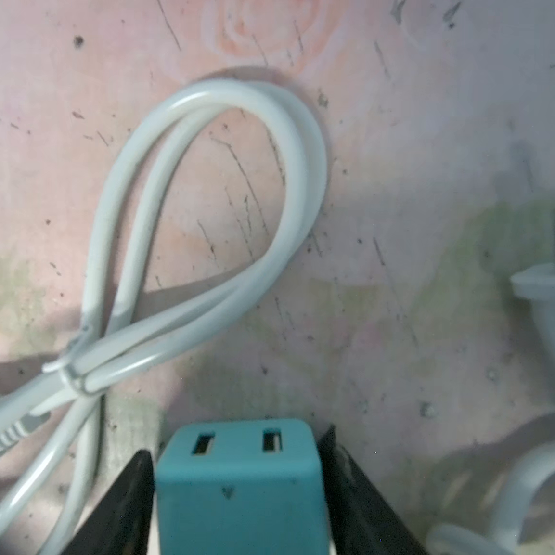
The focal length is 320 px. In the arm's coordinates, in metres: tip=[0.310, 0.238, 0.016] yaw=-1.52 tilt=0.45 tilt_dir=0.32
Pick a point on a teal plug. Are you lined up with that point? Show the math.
Teal plug: at (240, 497)
Going straight down, the gripper lands at: (232, 462)
Error right in the image ≈ 0.004 m
Error up in the image ≈ 0.006 m (measured in the arm's xy plane; from this camera angle, the point appears below the landing spot)
Image right, in the arm's axes = (cos(yaw), sin(yaw)) = (cos(-1.52), sin(-1.52)) = (0.051, -0.999)
Image up, in the arm's axes = (-sin(yaw), cos(yaw)) = (0.999, 0.051)
Move = error right * image right + error up * image up = 0.004 * (0.051, -0.999) + 0.006 * (0.999, 0.051) = (0.006, -0.004) m
Goal = tip + move = (0.310, 0.238) + (0.006, -0.004) = (0.316, 0.234) m
Length of the move = sqrt(0.006^2 + (-0.004)^2) = 0.007 m
Lined up (within 0.02 m)? 0.007 < 0.02, so yes
